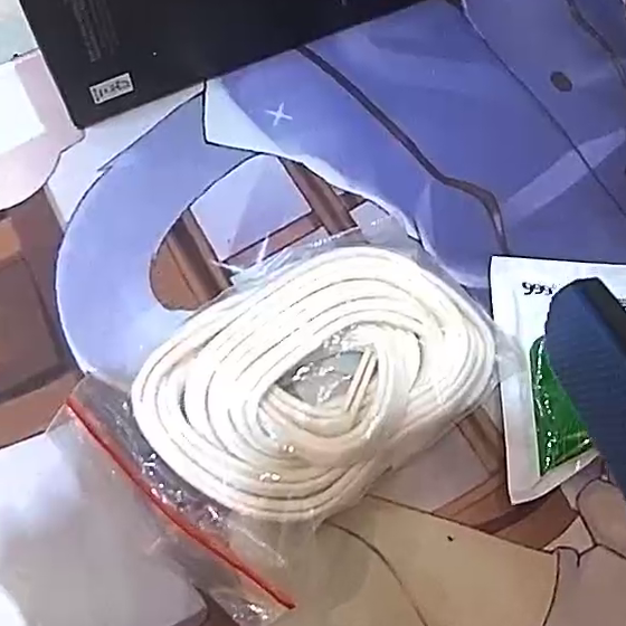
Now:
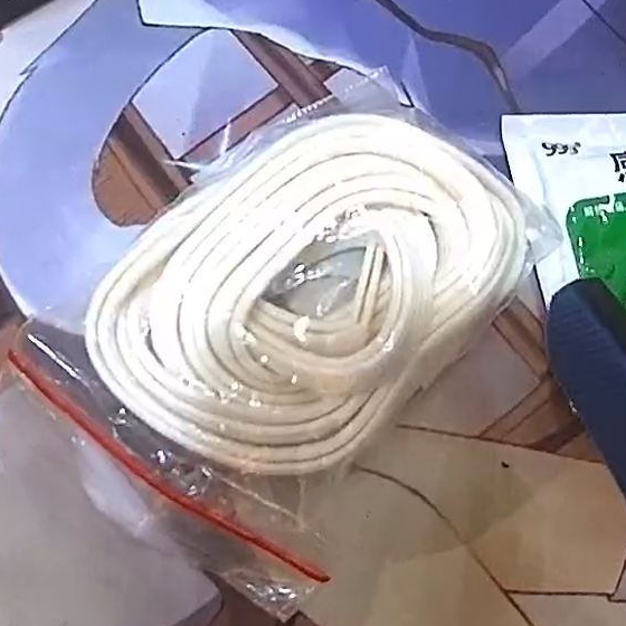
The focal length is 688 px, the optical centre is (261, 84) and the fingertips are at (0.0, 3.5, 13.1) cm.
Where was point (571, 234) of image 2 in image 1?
[533, 362]
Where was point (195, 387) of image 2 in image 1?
[213, 445]
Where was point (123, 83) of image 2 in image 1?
[184, 191]
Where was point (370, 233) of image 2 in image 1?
[367, 345]
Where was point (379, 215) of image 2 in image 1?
[377, 330]
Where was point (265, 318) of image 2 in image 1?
[275, 399]
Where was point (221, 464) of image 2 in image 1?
[225, 506]
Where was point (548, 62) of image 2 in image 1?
[540, 212]
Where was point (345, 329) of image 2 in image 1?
[336, 416]
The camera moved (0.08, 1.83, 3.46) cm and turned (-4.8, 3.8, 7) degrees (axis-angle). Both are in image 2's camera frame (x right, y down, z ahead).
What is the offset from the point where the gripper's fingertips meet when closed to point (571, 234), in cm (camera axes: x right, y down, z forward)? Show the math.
Same point in image 1: (533, 362)
Lens distortion: too large to triangulate
Estimated depth ≈ 13.7 cm
Right of the camera ≈ 6.8 cm
Down from the camera ≈ 3.3 cm
Offset = (right, down, depth) − fingertips = (6.8, 3.3, 13.7) − (0.0, 3.5, 13.1) = (6.8, -0.2, 0.6) cm
If I closed now, would that point be between the fingertips? no
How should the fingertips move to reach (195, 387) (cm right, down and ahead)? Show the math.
Same point in image 1: (213, 445)
Lens distortion: too large to triangulate
Estimated depth ≈ 11.4 cm
Right of the camera ≈ -1.2 cm
Down from the camera ≈ 5.4 cm
Offset = (right, down, depth) − fingertips = (-1.2, 5.4, 11.4) − (0.0, 3.5, 13.1) = (-1.2, 1.9, -1.7) cm
If I closed now, would that point be between the fingertips? maybe
